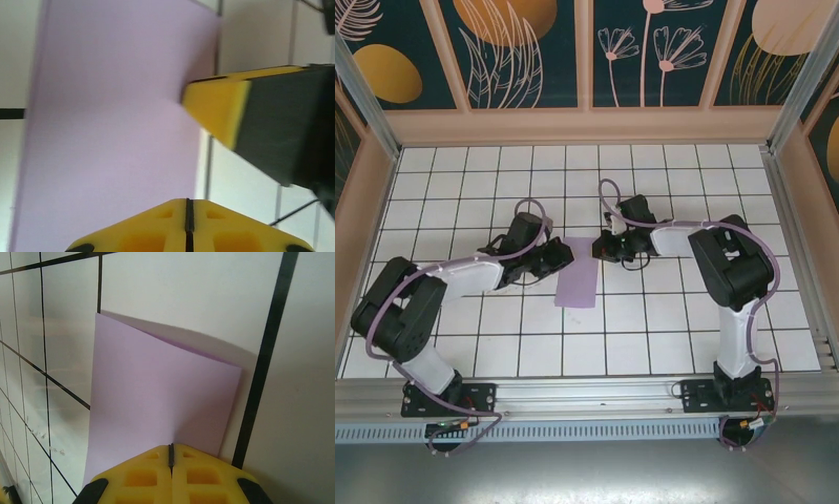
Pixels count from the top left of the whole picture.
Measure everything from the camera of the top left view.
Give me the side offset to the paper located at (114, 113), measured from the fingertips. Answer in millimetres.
left 35 millimetres
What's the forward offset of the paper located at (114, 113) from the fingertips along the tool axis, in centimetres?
around 5.1 centimetres
